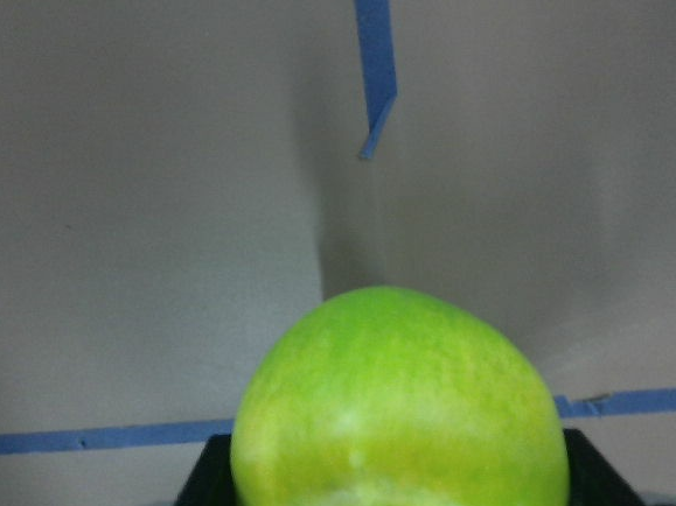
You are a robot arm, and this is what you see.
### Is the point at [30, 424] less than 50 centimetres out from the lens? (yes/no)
yes

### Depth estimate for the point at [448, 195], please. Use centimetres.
It's roughly 17 centimetres from the lens.

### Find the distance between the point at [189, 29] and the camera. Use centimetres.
Looks like 16 centimetres.

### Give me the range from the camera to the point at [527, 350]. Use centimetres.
Close to 19 centimetres.

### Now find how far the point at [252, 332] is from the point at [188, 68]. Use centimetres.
I'd say 9 centimetres.

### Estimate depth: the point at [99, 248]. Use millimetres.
Estimated at 191 millimetres.

